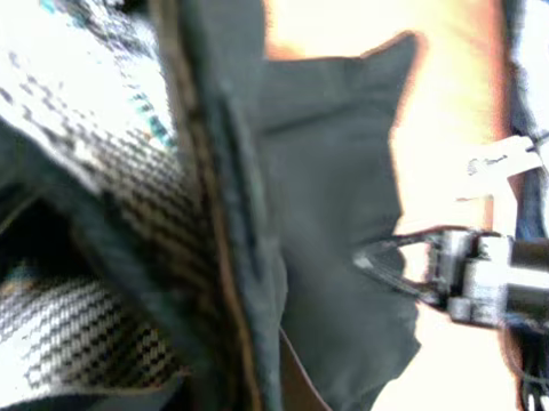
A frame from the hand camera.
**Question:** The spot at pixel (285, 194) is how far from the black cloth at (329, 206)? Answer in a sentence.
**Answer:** The real-world distance between the black cloth at (329, 206) and the spot at pixel (285, 194) is approximately 4.0 cm.

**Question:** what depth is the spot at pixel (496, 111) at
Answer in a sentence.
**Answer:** The image puts the spot at pixel (496, 111) at a depth of 49.2 cm.

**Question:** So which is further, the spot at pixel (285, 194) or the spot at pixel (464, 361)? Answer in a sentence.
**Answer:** Of the spot at pixel (285, 194) and the spot at pixel (464, 361), the camera is farther from the spot at pixel (464, 361).

